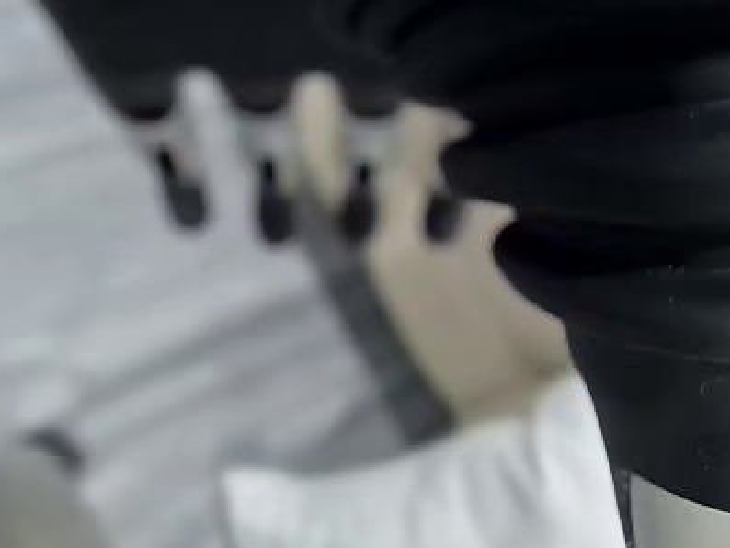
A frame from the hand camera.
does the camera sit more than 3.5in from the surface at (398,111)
Yes.
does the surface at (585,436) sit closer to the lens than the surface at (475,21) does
No.
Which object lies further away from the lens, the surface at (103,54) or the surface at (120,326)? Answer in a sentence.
Of the two, the surface at (103,54) and the surface at (120,326), the farther is the surface at (120,326).
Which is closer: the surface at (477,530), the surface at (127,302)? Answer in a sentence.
Of the surface at (477,530) and the surface at (127,302), the lower depth value goes to the surface at (477,530).
